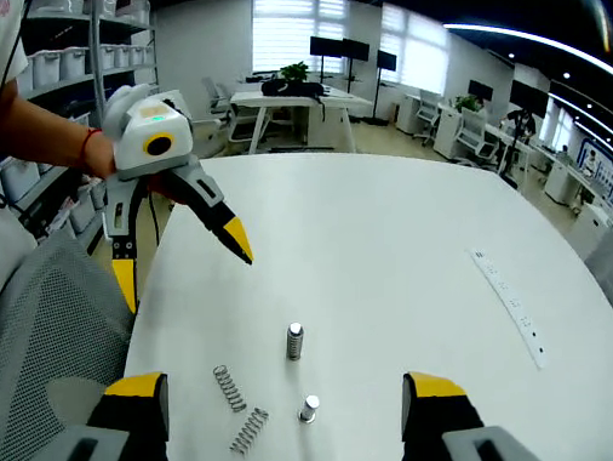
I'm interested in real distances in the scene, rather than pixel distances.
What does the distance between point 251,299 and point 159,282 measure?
148mm

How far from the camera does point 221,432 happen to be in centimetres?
18.2

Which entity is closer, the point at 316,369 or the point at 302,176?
the point at 316,369

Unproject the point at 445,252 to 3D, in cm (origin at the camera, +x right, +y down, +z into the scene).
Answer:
(26.4, 3.6, 43.3)

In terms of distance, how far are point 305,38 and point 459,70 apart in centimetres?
327.9

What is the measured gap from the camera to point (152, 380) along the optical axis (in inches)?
3.07

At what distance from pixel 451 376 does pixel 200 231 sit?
0.457m

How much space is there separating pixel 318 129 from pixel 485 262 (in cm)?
274.3

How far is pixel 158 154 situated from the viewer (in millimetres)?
198

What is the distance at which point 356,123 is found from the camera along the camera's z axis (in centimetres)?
446.9

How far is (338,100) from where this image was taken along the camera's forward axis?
6.511 ft

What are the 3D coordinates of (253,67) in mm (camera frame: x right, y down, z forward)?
(-828, -2839, 3691)

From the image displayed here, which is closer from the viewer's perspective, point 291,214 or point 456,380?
point 456,380

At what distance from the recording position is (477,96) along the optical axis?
4.008 metres

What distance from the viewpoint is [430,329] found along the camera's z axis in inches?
11.78

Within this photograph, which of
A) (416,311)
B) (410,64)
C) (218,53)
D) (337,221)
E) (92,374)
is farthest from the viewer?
(410,64)

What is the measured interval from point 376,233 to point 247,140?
2051 millimetres

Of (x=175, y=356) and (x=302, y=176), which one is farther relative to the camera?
(x=302, y=176)

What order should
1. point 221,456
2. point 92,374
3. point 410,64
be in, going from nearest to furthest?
point 221,456, point 92,374, point 410,64

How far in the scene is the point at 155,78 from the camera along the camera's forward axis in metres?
2.542

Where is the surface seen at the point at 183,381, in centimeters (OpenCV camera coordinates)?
(-13.4, 16.3, 22.0)

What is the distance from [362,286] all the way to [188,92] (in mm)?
4618

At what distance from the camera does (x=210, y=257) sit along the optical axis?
382mm
